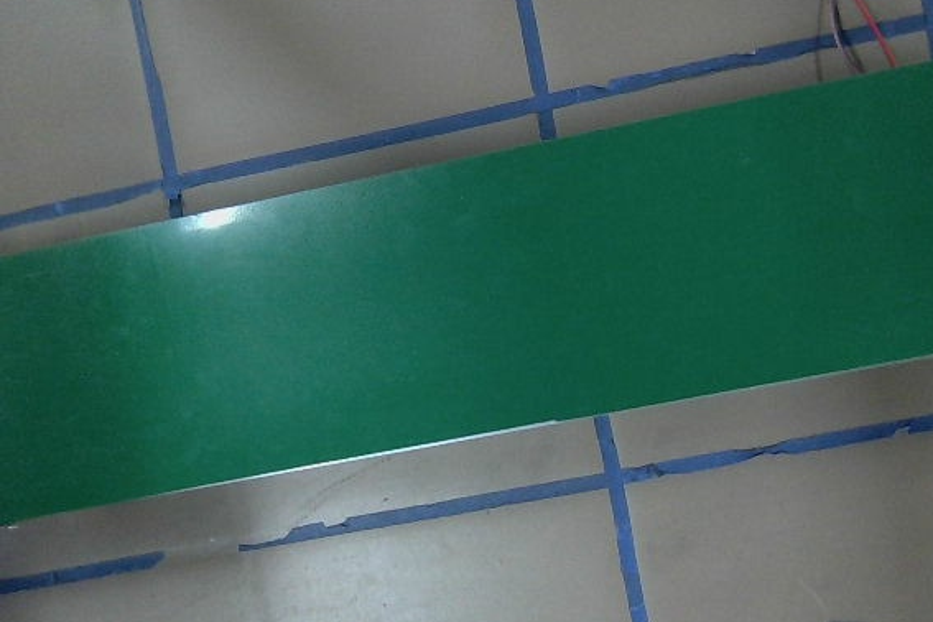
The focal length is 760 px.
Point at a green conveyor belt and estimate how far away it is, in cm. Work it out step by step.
Position in the image: (858, 222)
Opposite edges: (502, 154), (552, 418)
Size in the image = sqrt((552 - 502)^2 + (418 - 154)^2) = 269 px
Physical size ≈ 14.2 cm
Distance = focal length * physical size / size in the image = 760 * 14.2 / 269 = 40.1 cm
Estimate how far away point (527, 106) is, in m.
0.466
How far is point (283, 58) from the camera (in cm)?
47.3
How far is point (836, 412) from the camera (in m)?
0.475
